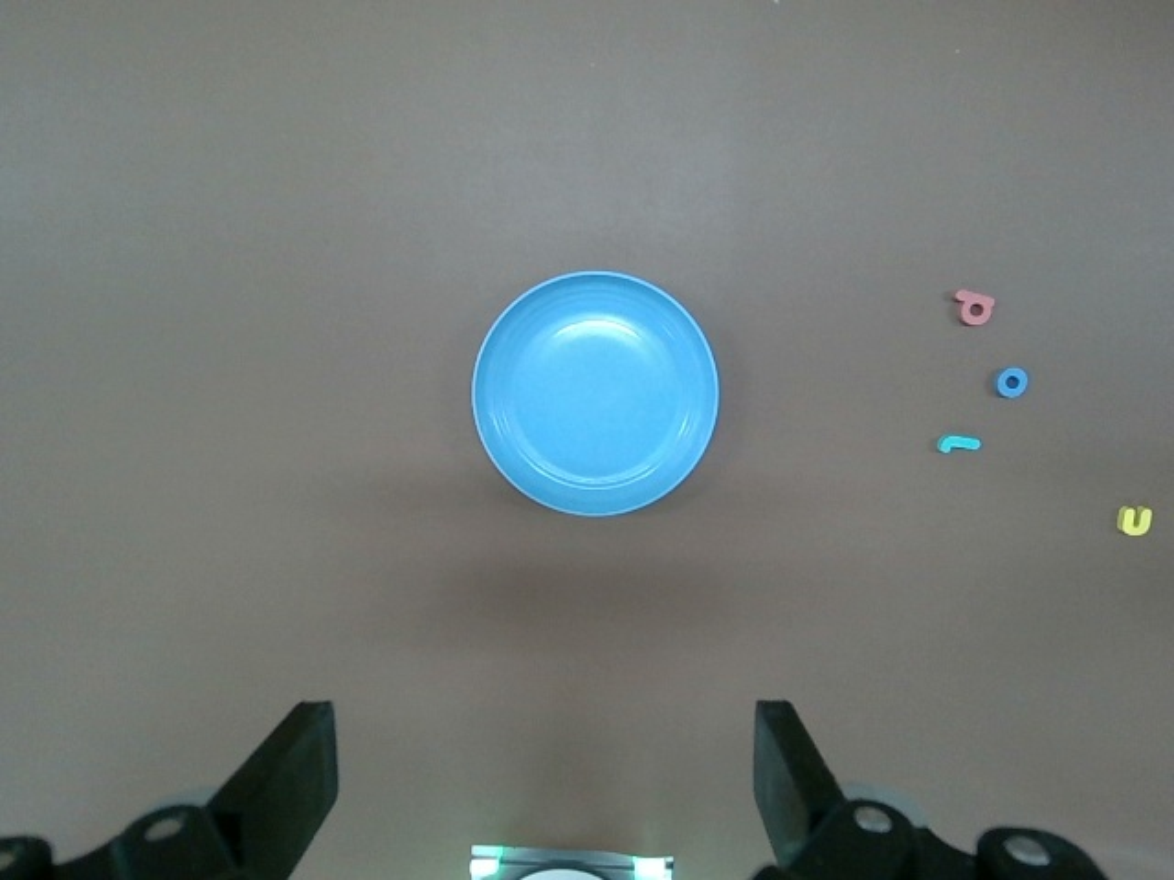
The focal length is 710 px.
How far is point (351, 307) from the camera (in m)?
0.584
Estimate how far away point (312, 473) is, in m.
0.610
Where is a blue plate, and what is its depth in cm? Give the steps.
Pixel: (595, 393)
Endpoints: (472, 394), (719, 394)
Apparent size = 719 - 472 = 247 px
True size ~ 19.9 cm
Depth = focal length * true size / apparent size = 710 * 19.9 / 247 = 57.2 cm
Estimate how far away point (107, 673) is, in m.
0.646
